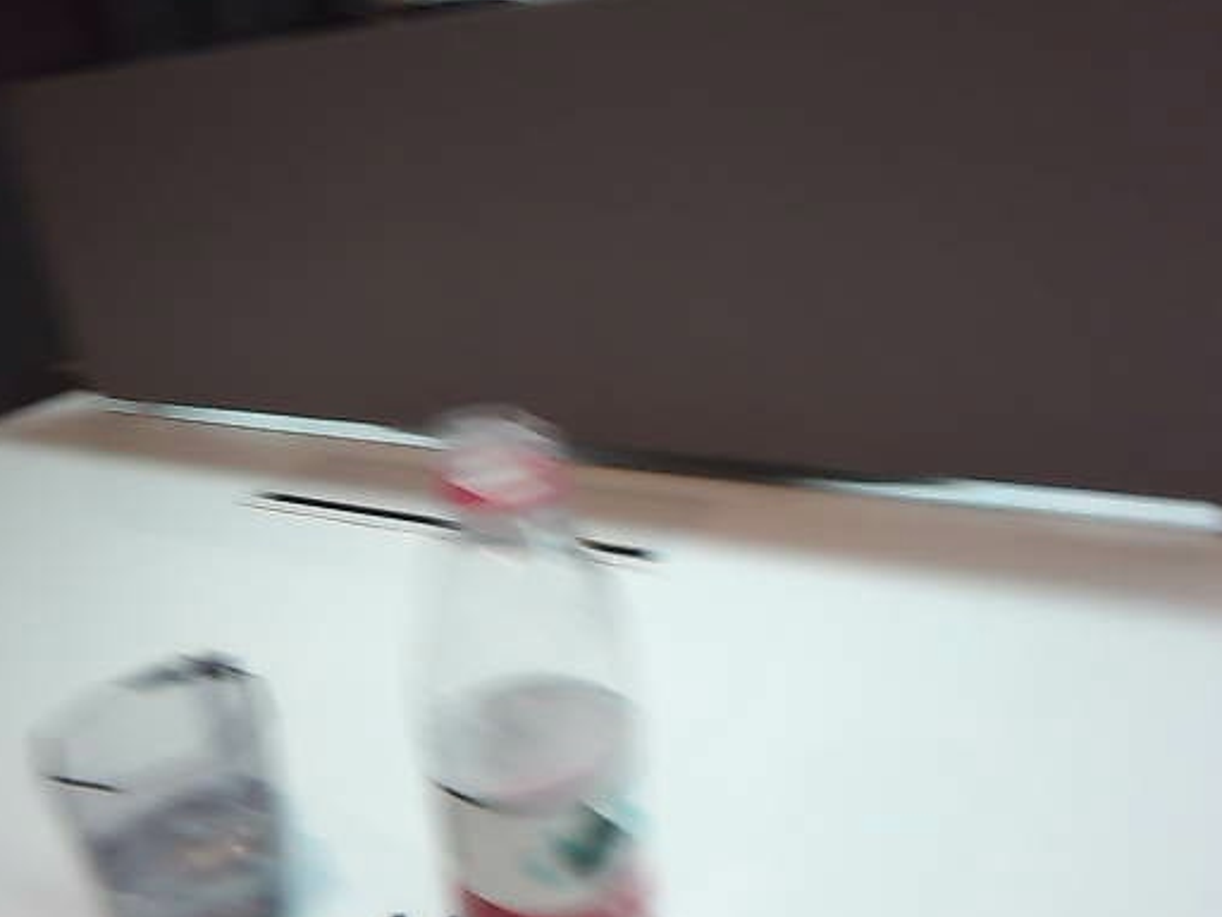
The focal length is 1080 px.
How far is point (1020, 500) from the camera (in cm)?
69.8
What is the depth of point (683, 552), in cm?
69.4
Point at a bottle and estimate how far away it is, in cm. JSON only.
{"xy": [531, 755], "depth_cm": 28.4}
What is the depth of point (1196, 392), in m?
0.586
